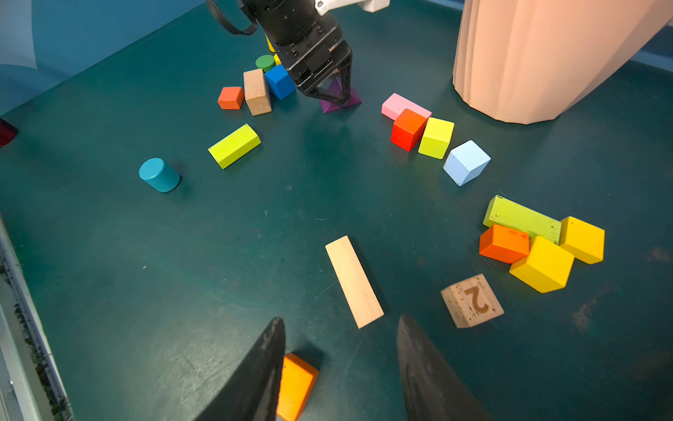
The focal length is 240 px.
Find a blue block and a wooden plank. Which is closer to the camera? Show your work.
Blue block: at (160, 176), depth ≈ 28.0 cm
Wooden plank: at (361, 297), depth ≈ 21.3 cm
Comparison: 21.3 < 28.0
Answer: wooden plank
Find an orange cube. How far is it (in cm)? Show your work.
Location: (503, 243)
Edge pixels: (500, 260), (509, 228)
Span in the image = √((509 - 500)² + (260 - 228)²) = 33 px
Physical span ≈ 3.0 cm
Depth = focal length · physical span / span in the image = 240 · 3.0 / 33 = 21.8 cm
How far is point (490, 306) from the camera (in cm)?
18.9
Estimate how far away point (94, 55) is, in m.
0.453
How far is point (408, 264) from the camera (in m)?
0.239
